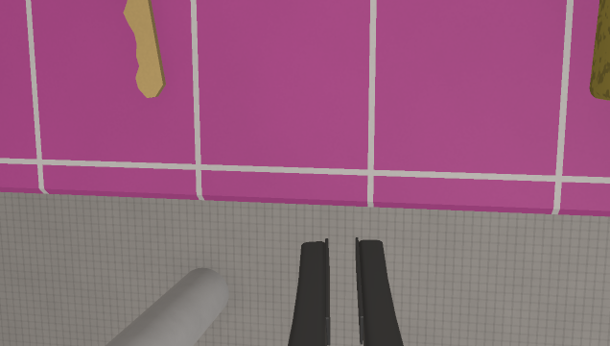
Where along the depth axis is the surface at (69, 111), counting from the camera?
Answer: The surface at (69, 111) sits about 17 centimeters away.
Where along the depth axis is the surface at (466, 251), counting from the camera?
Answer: The surface at (466, 251) sits about 92 centimeters away.
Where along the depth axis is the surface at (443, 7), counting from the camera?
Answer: The surface at (443, 7) sits about 14 centimeters away.
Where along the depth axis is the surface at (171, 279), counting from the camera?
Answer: The surface at (171, 279) sits about 103 centimeters away.
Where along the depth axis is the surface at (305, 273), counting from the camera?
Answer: The surface at (305, 273) sits about 14 centimeters away.
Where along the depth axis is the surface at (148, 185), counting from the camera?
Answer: The surface at (148, 185) sits about 17 centimeters away.
